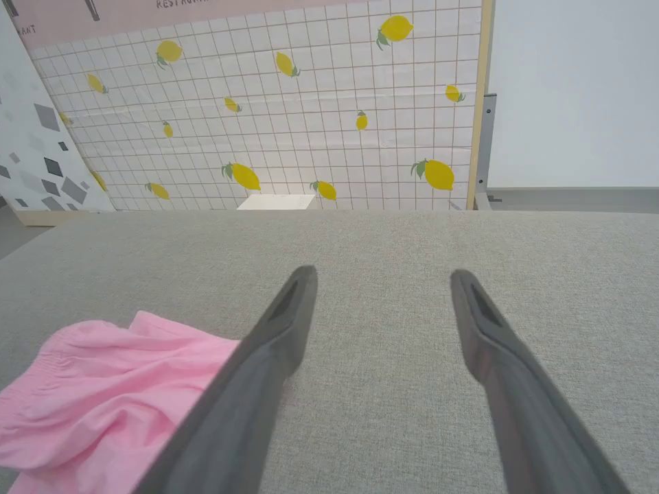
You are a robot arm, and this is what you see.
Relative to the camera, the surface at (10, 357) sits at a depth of 33.5 cm.
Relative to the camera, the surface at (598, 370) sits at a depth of 22.1 cm.
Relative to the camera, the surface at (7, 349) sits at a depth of 34.4 cm.
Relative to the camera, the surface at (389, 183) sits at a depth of 91.3 cm.
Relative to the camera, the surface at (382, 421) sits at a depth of 22.4 cm.
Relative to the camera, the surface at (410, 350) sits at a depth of 26.3 cm.
